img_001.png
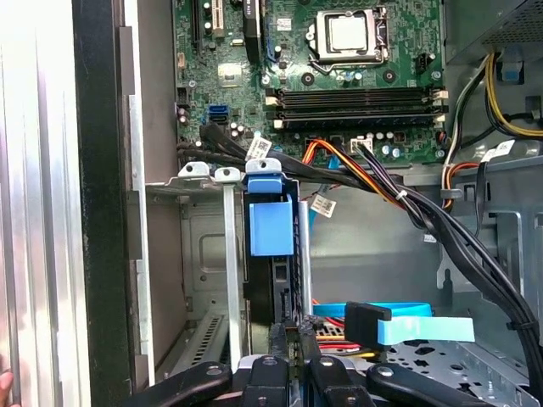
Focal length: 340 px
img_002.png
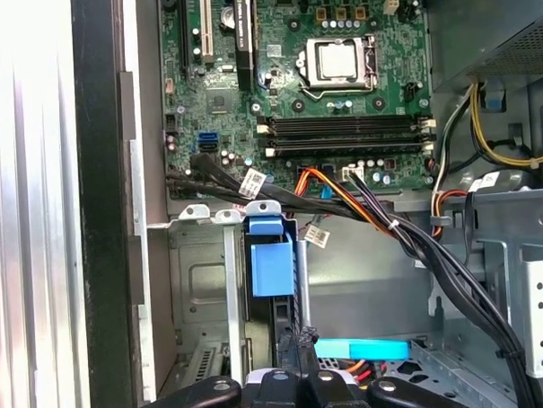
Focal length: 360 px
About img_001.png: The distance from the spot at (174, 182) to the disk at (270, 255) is 6.2 cm.
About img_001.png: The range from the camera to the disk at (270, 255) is 17.0 cm.
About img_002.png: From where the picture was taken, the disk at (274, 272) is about 17.8 cm away.
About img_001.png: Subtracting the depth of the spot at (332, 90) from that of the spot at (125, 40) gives -14.8 cm.
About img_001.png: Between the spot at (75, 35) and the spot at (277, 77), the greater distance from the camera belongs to the spot at (277, 77).
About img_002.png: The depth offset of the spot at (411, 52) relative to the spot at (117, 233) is 18.0 cm.
